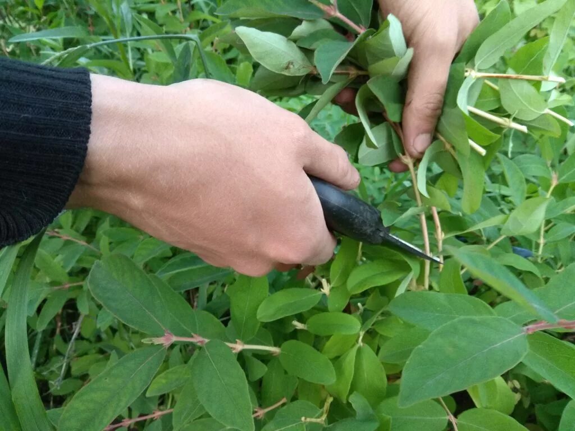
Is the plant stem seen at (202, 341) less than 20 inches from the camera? yep
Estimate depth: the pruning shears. 12.4 inches or so.
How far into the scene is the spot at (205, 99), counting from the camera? 11.7 inches, roughly.
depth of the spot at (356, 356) It's roughly 12.3 inches from the lens.
